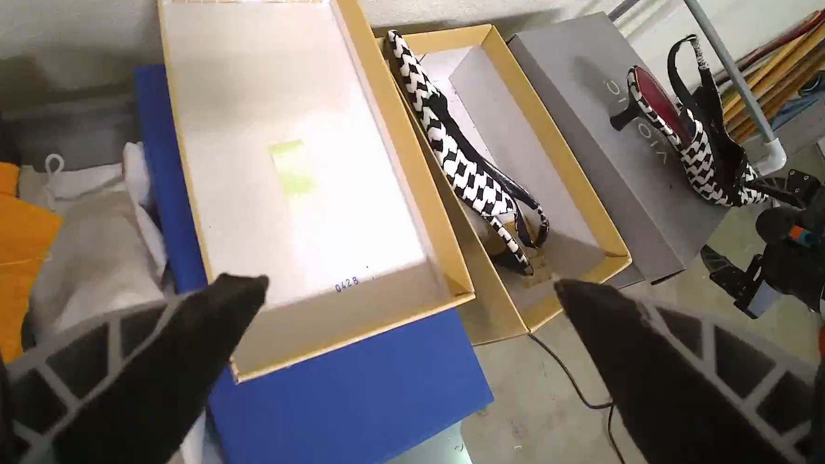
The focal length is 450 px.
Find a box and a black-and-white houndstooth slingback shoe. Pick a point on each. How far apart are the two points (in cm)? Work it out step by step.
Box: pixel (311, 189), depth ~ 30.9 cm
Black-and-white houndstooth slingback shoe: pixel (494, 196), depth ~ 39.1 cm
Difference in the image plane ~ 14.0 cm
Depth difference = 39.1 - 30.9 = 8.2 cm
Distance = sqrt(difference in the image plane**2 + depth difference**2) = sqrt(14.0**2 + 8.2**2) = 16.2 cm
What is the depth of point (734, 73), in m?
0.488
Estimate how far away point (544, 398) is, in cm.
139.9
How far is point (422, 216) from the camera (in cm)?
32.2
